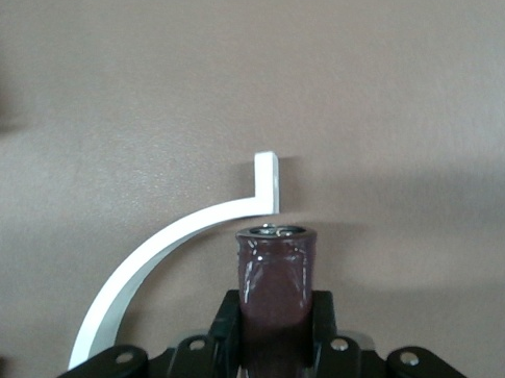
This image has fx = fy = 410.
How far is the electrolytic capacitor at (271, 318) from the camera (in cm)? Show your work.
True size ≈ 2.4 cm
Edges: (242, 318), (310, 318)
Size in pixels = 310 − 242 = 68 px
Depth = focal length × true size / size in pixels = 410 × 2.4 / 68 = 14.5 cm
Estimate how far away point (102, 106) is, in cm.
18.5
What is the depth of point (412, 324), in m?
0.18
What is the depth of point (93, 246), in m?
0.18
